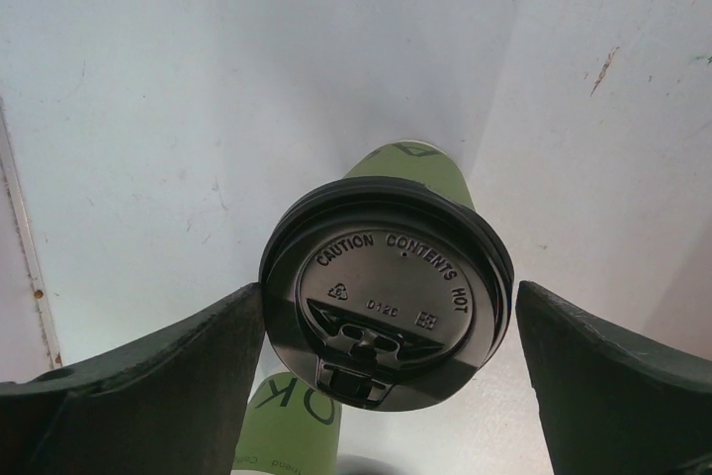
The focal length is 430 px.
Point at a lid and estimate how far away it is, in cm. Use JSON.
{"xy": [386, 277], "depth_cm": 13.3}
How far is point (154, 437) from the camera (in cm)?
7.9
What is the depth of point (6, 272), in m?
0.34
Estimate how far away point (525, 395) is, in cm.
31.6
